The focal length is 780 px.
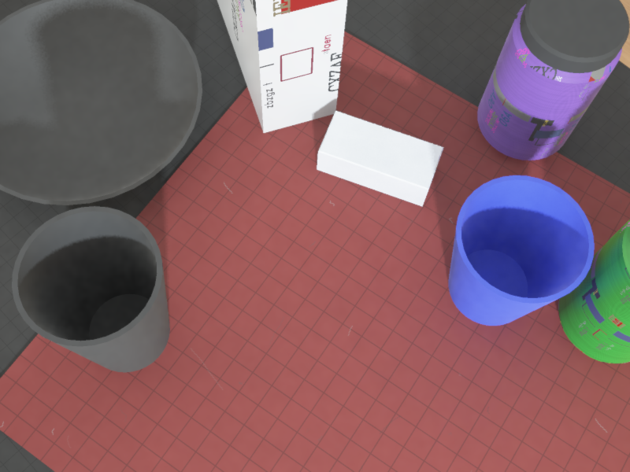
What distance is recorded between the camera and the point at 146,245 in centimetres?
43.4

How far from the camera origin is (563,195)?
0.466m

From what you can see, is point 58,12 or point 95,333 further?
point 58,12

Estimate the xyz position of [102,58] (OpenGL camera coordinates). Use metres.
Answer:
(-0.161, 0.134, -0.592)

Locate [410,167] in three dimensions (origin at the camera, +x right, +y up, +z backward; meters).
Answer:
(0.066, 0.047, -0.537)

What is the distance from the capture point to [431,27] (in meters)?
0.620

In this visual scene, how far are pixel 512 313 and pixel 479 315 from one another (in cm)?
3.1

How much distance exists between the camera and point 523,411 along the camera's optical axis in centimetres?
50.3

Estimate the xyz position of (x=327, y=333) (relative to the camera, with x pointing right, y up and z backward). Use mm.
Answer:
(9, -65, -519)

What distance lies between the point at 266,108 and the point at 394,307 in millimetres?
164

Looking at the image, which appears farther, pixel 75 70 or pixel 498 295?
pixel 75 70

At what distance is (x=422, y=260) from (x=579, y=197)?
127 mm

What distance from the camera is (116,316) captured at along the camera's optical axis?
1.690 ft

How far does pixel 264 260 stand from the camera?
1.764 ft

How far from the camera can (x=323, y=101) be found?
1.845 feet

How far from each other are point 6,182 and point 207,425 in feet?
0.695

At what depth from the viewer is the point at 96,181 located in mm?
549

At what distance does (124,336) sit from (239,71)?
266 millimetres

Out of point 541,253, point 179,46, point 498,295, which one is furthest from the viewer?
point 179,46

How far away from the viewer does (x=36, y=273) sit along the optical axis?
0.432 meters

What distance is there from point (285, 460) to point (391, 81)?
0.291 metres

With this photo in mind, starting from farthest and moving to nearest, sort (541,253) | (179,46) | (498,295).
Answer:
1. (179,46)
2. (541,253)
3. (498,295)

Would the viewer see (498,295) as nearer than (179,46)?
Yes
